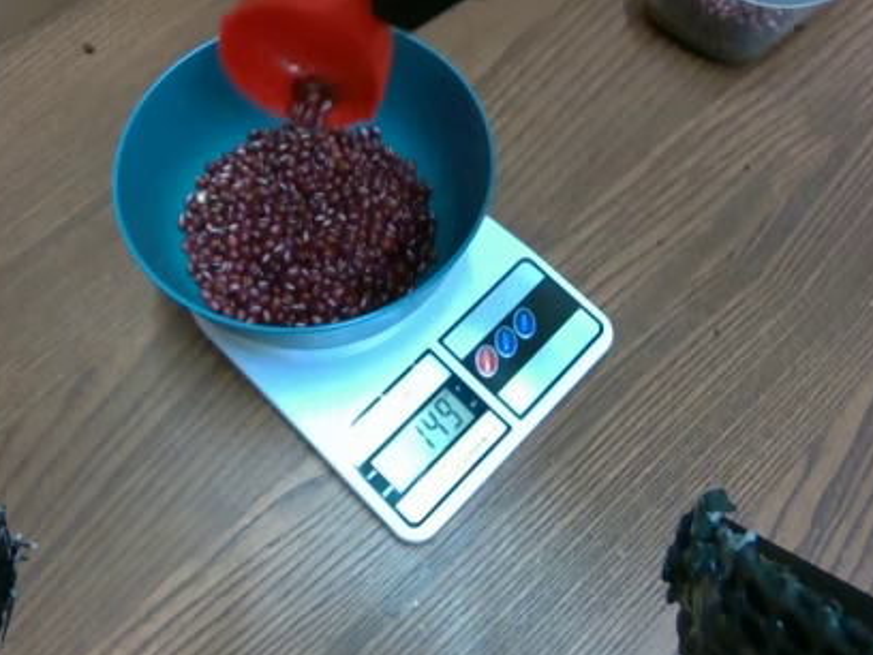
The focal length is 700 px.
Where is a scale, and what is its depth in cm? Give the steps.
Position in the image: (418, 403)
Opposite edges: (304, 438), (508, 234)
Size in pixels = √((508 - 304)² + (438 - 234)²) = 288 px
Physical size ≈ 15.0 cm
Distance = focal length × physical size / size in pixels = 700 × 15.0 / 288 = 36.5 cm
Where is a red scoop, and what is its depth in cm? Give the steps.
Position in the image: (302, 31)
Opposite edges: (223, 23), (391, 59)
Size in pixels = √((391 - 223)² + (59 - 23)²) = 172 px
Physical size ≈ 6.3 cm
Distance = focal length × physical size / size in pixels = 700 × 6.3 / 172 = 25.6 cm
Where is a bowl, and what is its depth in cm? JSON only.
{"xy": [193, 116], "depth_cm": 34.7}
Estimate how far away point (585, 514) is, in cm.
32.8
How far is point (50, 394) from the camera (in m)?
0.37
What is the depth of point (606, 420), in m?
0.35
